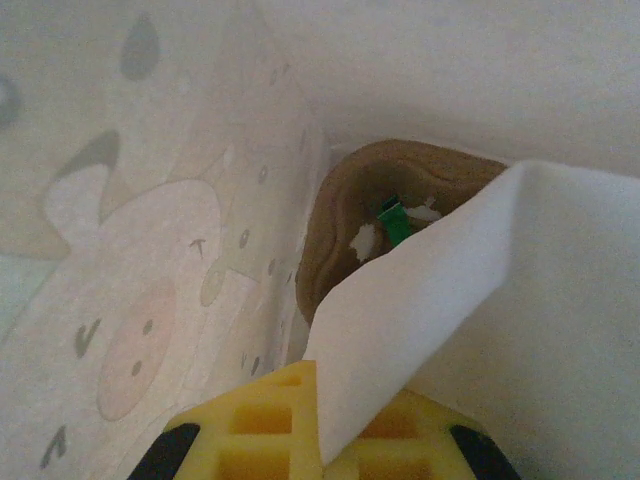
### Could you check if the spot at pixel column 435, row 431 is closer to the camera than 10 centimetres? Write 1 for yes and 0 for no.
1

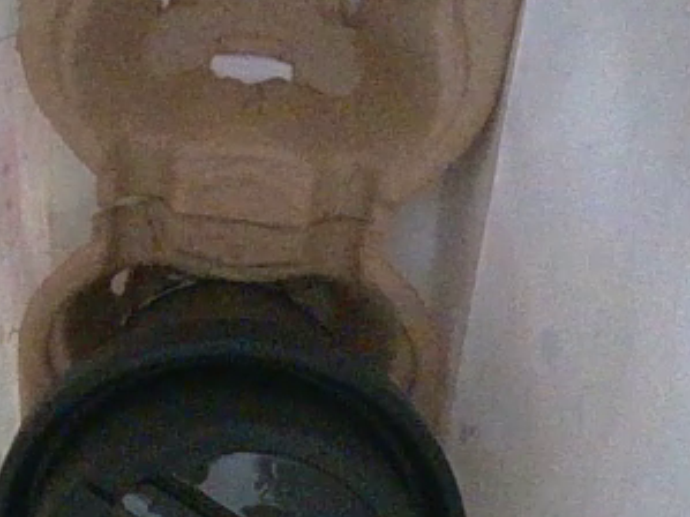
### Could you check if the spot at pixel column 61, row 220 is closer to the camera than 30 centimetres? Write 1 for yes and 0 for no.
1

